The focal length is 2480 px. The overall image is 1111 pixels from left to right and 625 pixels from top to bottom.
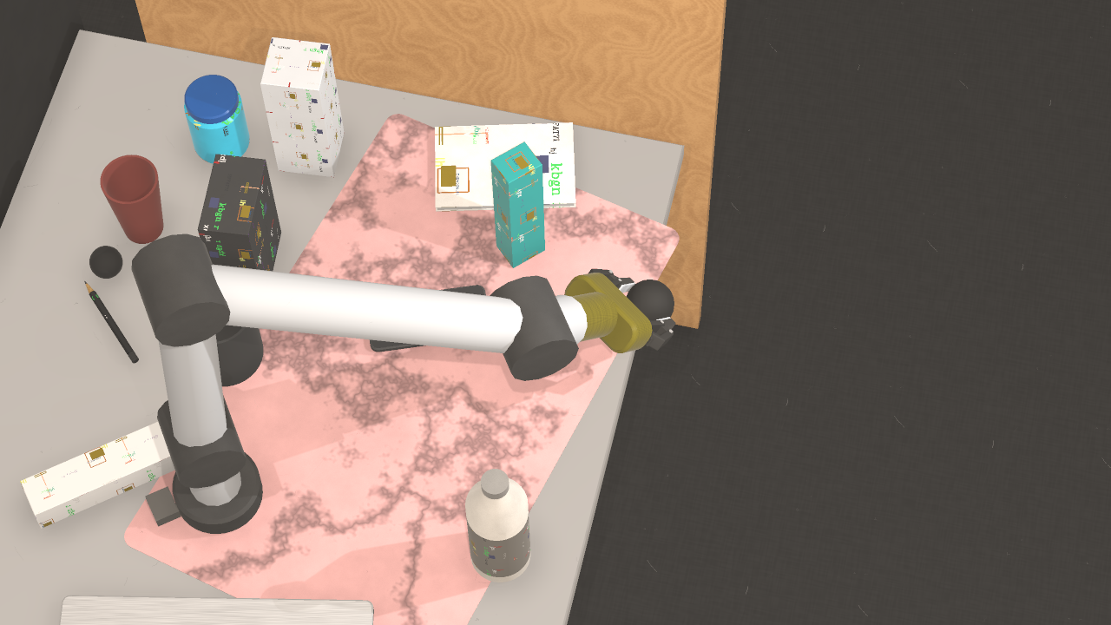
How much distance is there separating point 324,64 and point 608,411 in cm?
52.5

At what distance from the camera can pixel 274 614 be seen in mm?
2768

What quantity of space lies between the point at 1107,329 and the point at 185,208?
156.6 centimetres

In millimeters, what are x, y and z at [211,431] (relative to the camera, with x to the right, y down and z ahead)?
(-369, 128, 2653)

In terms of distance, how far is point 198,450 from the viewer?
105.10 inches

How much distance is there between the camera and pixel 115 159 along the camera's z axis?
2.943 metres

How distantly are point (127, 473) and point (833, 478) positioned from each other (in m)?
1.302

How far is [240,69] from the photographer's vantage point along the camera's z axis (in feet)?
10.288

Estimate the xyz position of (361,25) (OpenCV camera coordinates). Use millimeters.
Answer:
(-263, -389, 3355)

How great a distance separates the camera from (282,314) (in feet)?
8.093

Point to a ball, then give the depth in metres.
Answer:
(652,299), 2.826 metres

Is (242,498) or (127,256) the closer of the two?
(242,498)

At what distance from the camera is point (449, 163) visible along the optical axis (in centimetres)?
305.2

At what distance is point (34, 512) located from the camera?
2.802m

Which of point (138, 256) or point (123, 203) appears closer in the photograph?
point (138, 256)

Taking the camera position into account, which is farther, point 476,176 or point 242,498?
point 476,176

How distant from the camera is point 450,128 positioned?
307.7 cm

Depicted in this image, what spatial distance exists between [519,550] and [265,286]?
0.475m

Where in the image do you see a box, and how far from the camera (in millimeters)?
(240, 214), 2836 millimeters
